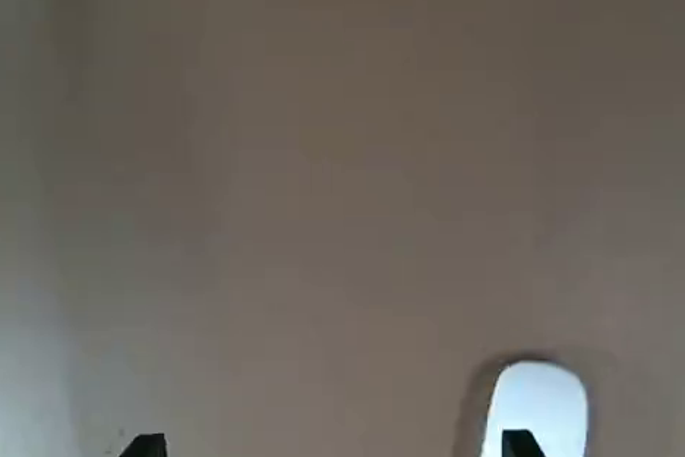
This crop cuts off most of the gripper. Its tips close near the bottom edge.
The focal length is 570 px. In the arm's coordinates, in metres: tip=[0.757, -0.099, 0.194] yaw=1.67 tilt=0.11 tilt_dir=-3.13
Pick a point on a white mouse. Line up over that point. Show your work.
White mouse: pixel (539, 396)
Going straight down, the gripper lands at: (354, 327)
Gap right in the image ~ 0.108 m
Gap up in the image ~ -0.039 m
Image right, in the arm's axes = (cos(yaw), sin(yaw)) = (cos(1.67), sin(1.67)) = (-0.099, 0.995)
Image up, in the arm's axes = (-sin(yaw), cos(yaw)) = (-0.995, -0.099)
Move = gap right * image right + gap up * image up = 0.108 * (-0.099, 0.995) + (-0.039) * (-0.995, -0.099) = (0.028, 0.111) m
New position = tip + move = (0.757, -0.099) + (0.028, 0.111) = (0.785, 0.012) m
Length of the move = sqrt(0.028**2 + 0.111**2) = 0.114 m
Lined up before moving (within 0.02 m)? 0.114 >= 0.02, so no
